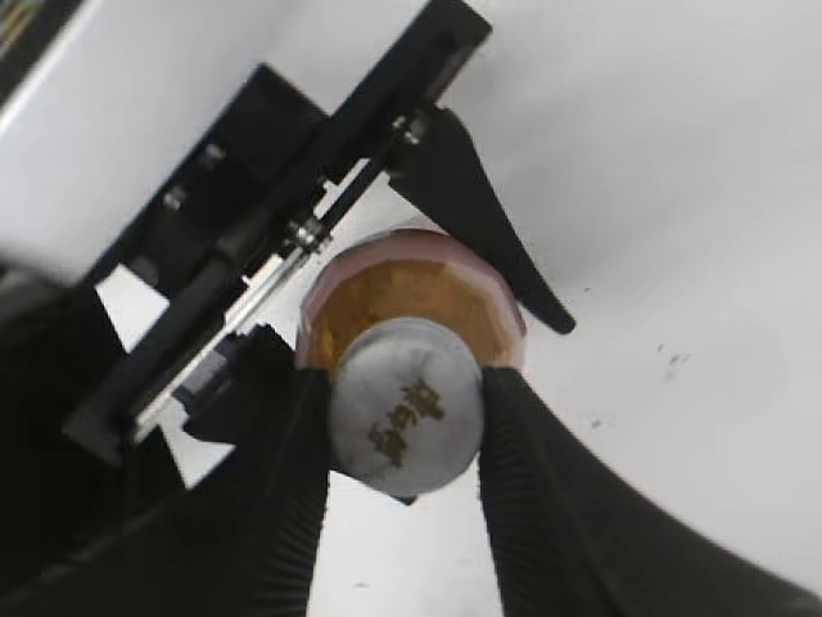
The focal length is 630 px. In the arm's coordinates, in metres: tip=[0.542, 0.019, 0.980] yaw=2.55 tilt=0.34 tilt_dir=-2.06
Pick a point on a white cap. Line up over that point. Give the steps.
White cap: at (405, 405)
Going straight down, the gripper lands at: (408, 416)
Offset right in the picture ≈ 0.000 m
Offset up in the picture ≈ 0.006 m
Picture right, in the arm's axes = (cos(yaw), sin(yaw)) = (cos(2.55), sin(2.55)) = (-0.830, 0.558)
Picture up, in the arm's axes = (-sin(yaw), cos(yaw)) = (-0.558, -0.830)
Move = offset right × picture right + offset up × picture up = 0.000 × (-0.830, 0.558) + 0.006 × (-0.558, -0.830) = (-0.003, -0.005) m
Target = tip + move = (0.542, 0.019) + (-0.003, -0.005) = (0.539, 0.014) m
Length of the move = √((-0.003)² + (-0.005)²) = 0.006 m
Lined up before moving (within 0.02 m)? 0.006 < 0.02, so yes
